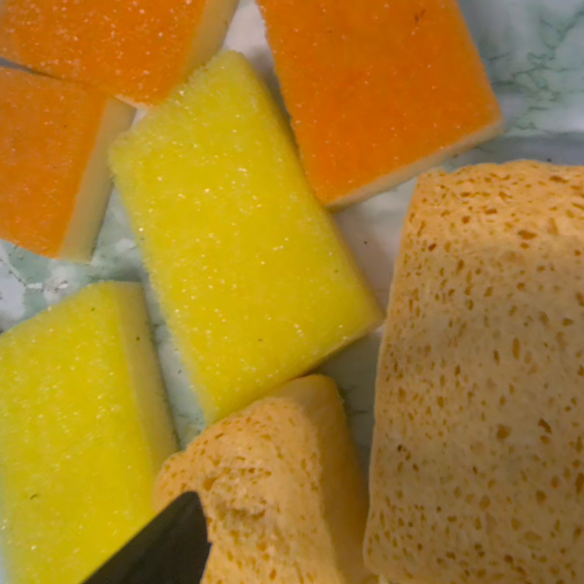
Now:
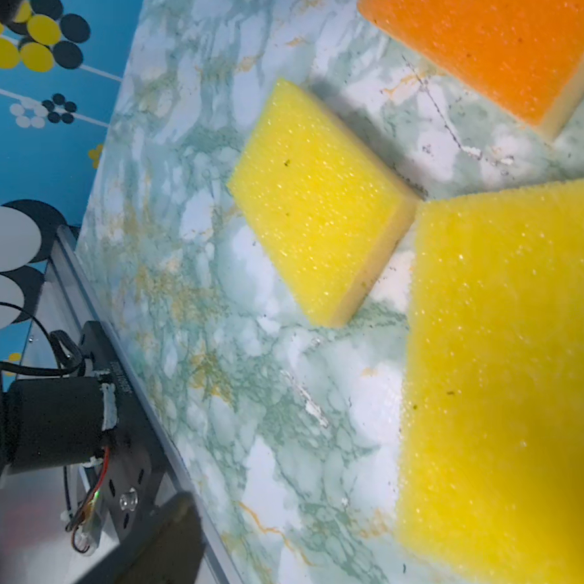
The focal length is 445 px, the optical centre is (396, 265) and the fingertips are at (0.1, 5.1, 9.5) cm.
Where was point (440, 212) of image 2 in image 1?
out of view
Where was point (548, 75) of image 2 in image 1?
[48, 219]
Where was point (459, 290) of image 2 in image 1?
[22, 407]
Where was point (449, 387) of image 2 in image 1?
[31, 492]
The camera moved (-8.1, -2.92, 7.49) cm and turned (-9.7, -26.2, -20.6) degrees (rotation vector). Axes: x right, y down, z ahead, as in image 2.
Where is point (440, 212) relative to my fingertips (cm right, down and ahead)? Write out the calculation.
Match in image 1: out of view, so can't triangulate
Depth by eye ≈ 16.3 cm
Right of the camera = (x - centre x) * depth / focal length = (440 - 396) * 16.3 / 445 = 1.6 cm
Down from the camera = (y - centre y) * depth / focal length = (212 - 265) * 16.3 / 445 = -1.9 cm
Offset = (right, down, depth) - fingertips = (1.6, -1.9, 16.3) - (0.1, 5.1, 9.5) = (1.5, -7.0, 6.8) cm
Between the fingers? no
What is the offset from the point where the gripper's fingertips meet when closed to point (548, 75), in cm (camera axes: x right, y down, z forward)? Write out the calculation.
Match in image 1: (48, 219)
Lens distortion: small
Corrected for the turn = (48, 219) rotated by (9.7, 26.2, 20.6) degrees = (334, 87)
Parallax in x = 334 - 548 = -214 px
Pixels from centre = 334 - 396 = -62 px
Depth = (focal length * move right - pixels from centre * move ahead) / parallax = (445 * (-8.1) - (-62) * 7.49) / (-214) = (-3604.5 - (-464.38)) / (-214) = -3140.12 / (-214) = 14.7 cm
Right of the camera ≈ 5.0 cm
Down from the camera ≈ -5.8 cm
Offset = (right, down, depth) - fingertips = (5.0, -5.8, 14.7) - (0.1, 5.1, 9.5) = (4.9, -10.9, 5.2) cm
Between the fingers? no
